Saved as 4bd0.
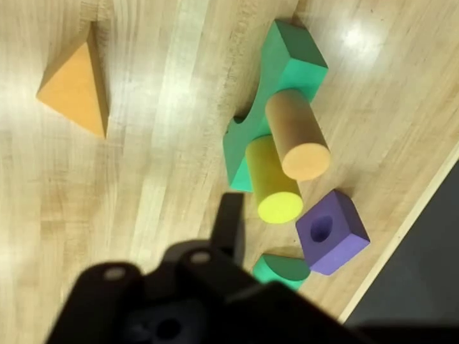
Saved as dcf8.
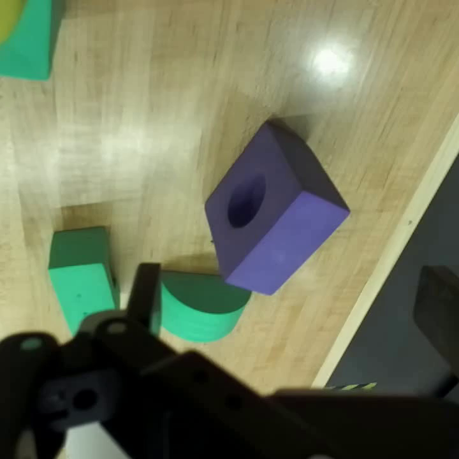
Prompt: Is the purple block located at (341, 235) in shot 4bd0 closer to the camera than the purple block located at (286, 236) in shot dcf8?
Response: No

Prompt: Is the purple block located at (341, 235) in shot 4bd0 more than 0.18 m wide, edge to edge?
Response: No

